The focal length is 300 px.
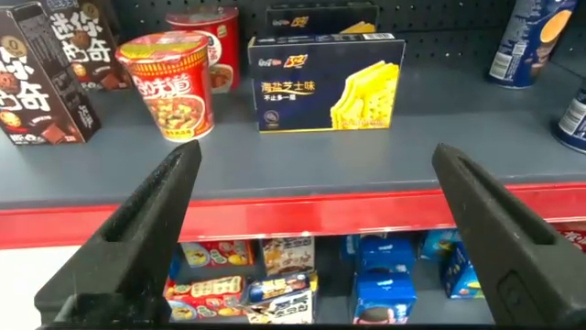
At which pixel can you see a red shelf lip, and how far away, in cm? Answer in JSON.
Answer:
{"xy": [303, 215], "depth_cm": 28.7}

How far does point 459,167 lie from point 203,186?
0.784 ft

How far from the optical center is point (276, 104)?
34.0 centimetres

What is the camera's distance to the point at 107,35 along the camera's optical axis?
0.416m

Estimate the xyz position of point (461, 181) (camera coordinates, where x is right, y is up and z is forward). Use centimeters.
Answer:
(5.6, -0.4, 10.0)

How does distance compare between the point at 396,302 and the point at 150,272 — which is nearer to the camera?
the point at 150,272

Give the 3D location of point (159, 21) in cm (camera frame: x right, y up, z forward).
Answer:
(-20.2, 22.1, 45.0)

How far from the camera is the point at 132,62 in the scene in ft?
0.927

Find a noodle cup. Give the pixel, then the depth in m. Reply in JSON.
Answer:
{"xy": [169, 84], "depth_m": 0.301}

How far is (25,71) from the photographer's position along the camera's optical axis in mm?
305

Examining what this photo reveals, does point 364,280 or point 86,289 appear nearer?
point 86,289

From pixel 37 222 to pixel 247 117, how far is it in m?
0.243

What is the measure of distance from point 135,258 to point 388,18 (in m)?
0.511

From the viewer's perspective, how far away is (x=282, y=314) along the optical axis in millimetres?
487

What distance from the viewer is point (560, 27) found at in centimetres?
39.3

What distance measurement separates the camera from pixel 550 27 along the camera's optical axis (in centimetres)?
39.0

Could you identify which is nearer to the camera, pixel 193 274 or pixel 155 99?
pixel 155 99

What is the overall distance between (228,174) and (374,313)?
0.378 m

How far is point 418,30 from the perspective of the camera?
0.485 meters
